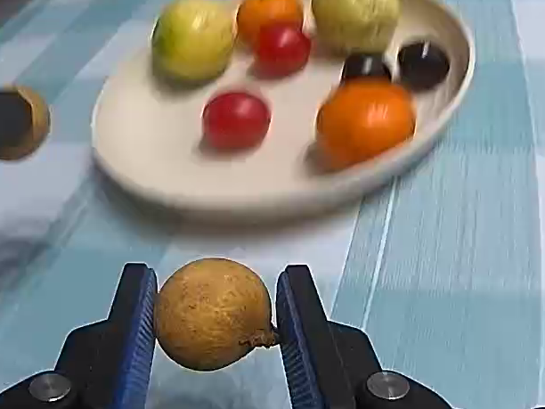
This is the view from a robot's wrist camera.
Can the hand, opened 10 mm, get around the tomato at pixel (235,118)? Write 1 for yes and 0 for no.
0
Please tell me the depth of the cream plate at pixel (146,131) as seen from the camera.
296 mm
